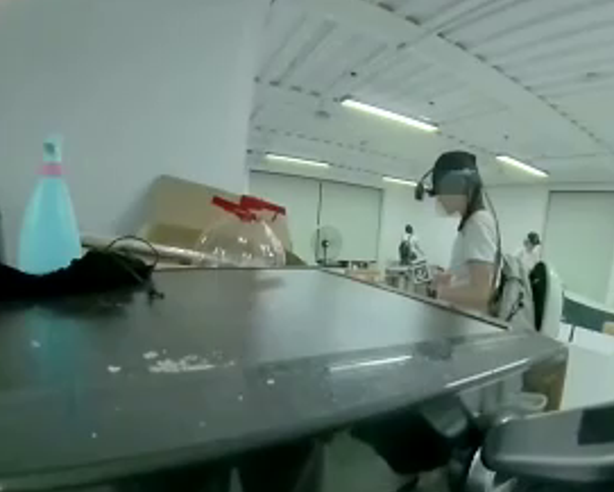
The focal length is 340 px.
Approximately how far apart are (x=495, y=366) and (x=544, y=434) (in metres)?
0.054

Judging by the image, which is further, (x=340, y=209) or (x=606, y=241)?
(x=340, y=209)

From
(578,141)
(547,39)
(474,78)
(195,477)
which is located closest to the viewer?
(195,477)

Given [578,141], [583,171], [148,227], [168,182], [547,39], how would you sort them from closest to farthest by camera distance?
[148,227] → [168,182] → [547,39] → [578,141] → [583,171]

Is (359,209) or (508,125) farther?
(359,209)

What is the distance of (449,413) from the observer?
0.139 meters

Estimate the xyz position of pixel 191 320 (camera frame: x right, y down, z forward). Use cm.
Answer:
(-8.8, 5.3, 26.4)

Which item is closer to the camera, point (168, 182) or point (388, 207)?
point (168, 182)

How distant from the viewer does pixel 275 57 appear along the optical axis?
352.6 centimetres

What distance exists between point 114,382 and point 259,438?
8.5cm

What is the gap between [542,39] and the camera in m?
2.187

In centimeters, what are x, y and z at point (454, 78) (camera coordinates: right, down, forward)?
(133.5, -174.8, 318.7)

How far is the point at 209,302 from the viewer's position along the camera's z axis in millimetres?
337

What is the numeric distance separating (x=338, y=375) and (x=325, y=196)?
622.6 centimetres

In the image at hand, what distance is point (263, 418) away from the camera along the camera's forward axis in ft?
0.383

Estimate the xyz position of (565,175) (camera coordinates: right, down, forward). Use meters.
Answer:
(3.849, -1.329, 4.405)

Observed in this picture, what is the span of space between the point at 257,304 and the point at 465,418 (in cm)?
22.3

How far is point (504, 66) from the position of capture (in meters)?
2.765

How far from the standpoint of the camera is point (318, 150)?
6.118m

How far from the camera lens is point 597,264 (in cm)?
406.0

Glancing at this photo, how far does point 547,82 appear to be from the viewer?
2.737 meters

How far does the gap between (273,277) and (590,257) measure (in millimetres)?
5640

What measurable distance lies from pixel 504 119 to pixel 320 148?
3.125 metres
